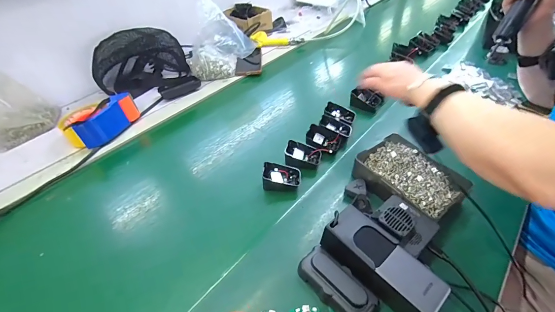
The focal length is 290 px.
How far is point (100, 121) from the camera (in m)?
0.624
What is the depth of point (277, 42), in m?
0.957
